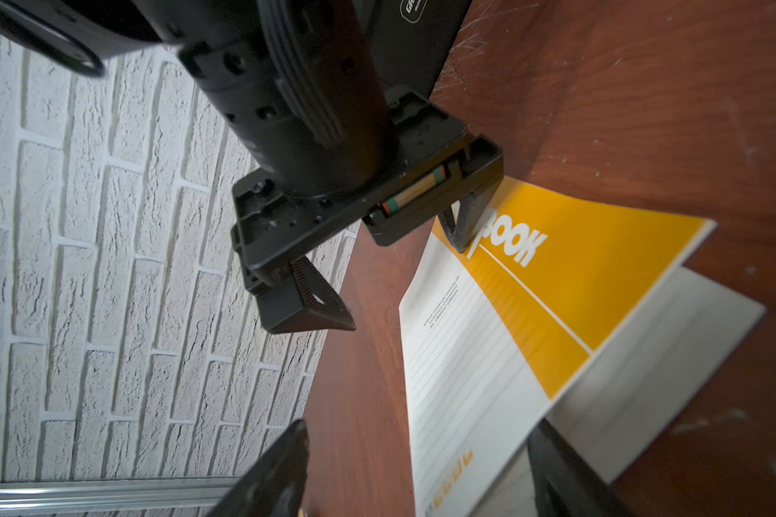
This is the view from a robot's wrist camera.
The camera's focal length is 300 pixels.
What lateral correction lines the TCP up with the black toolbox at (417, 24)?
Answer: 0.3 centimetres to the left.
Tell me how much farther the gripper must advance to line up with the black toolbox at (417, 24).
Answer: 30.6 centimetres forward.
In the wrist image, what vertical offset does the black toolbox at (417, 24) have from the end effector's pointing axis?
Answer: Approximately 14.5 centimetres up.
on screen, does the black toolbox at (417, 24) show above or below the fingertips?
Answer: The black toolbox at (417, 24) appears above the fingertips in the photo.
